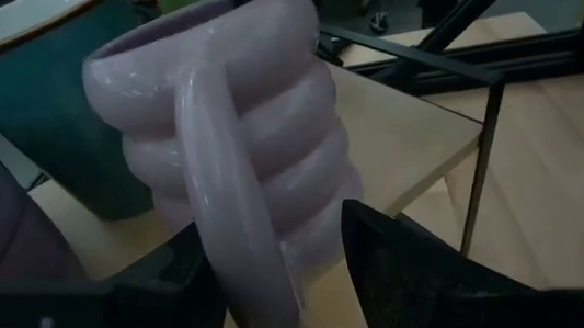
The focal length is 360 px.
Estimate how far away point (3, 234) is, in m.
0.106
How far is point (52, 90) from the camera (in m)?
0.155
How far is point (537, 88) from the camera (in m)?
0.415
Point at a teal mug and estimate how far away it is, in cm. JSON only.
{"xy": [9, 58], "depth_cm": 14.2}
